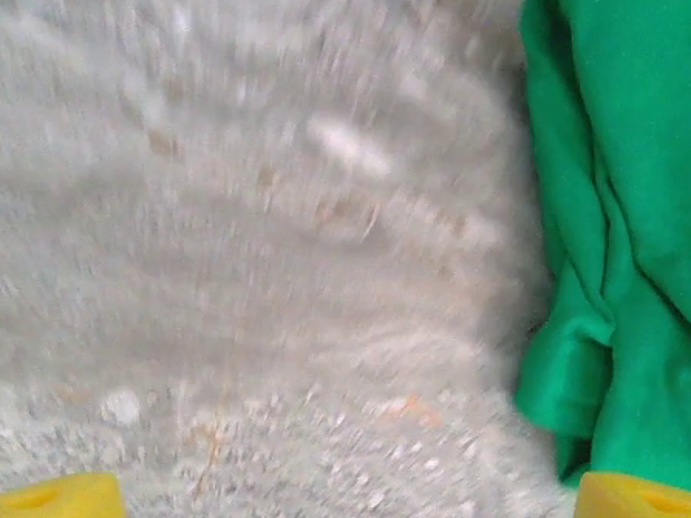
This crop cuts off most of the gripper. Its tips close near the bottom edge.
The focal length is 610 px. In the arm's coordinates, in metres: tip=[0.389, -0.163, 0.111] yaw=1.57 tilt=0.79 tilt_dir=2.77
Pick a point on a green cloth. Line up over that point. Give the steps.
Green cloth: pixel (674, 370)
Where the gripper would land: (239, 479)
Offset right in the picture ≈ 0.134 m
Offset up in the picture ≈ 0.033 m
Picture right, in the arm's axes = (cos(yaw), sin(yaw)) = (cos(1.57), sin(1.57)) = (0.001, 1.000)
Picture up, in the arm's axes = (-sin(yaw), cos(yaw)) = (-1.000, 0.001)
Move = offset right × picture right + offset up × picture up = 0.134 × (0.001, 1.000) + 0.033 × (-1.000, 0.001) = (-0.033, 0.134) m
Target = tip + move = (0.389, -0.163) + (-0.033, 0.134) = (0.356, -0.029) m
Length of the move = √((-0.033)² + 0.134²) = 0.138 m
Lined up before the move (within 0.02 m)? 0.138 ≥ 0.02, so no
